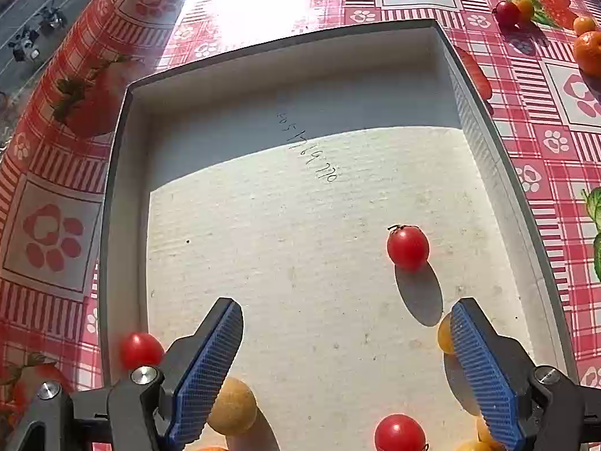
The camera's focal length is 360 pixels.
- Suppose a robot labels objects in order along a horizontal pass, and the red cherry tomato @ (408,248) gets an earlier label than the orange @ (596,56). Did it start at the right or left?
- left
- Were the orange @ (596,56) swapped with the red cherry tomato @ (408,248), would the orange @ (596,56) move toward the right side of the frame?
- no
